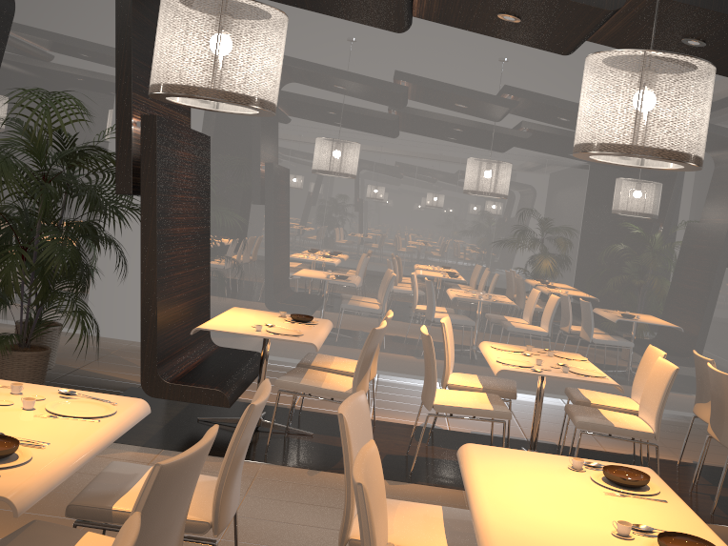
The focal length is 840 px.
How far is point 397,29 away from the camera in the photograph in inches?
242

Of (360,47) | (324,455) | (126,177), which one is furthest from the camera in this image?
(360,47)

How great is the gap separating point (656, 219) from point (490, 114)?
1.86 m

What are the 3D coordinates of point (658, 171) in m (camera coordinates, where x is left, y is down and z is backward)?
(-2.79, -0.95, -7.82)

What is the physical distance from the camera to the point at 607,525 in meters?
2.58

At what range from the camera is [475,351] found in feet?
26.3

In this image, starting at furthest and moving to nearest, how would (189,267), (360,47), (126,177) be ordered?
(360,47), (189,267), (126,177)

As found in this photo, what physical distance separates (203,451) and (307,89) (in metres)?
5.94

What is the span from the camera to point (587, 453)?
6312 mm

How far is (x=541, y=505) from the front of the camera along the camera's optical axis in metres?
2.69

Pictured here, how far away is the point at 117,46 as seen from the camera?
4.99m

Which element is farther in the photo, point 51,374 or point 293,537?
point 51,374

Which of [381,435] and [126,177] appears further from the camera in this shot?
[381,435]

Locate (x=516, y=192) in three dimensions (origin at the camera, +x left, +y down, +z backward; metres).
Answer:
(-1.45, -0.77, -7.89)

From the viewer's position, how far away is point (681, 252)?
7.87 meters

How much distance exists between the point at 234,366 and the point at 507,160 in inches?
136

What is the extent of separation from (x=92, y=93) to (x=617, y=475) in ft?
21.3

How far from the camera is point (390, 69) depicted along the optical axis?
787 cm

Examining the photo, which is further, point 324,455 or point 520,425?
point 520,425

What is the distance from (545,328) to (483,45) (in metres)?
2.74

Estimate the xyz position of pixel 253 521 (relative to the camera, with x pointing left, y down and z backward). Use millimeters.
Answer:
(533, 1207, -4204)

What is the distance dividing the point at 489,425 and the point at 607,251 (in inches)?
87.3

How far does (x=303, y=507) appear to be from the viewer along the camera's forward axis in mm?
4479
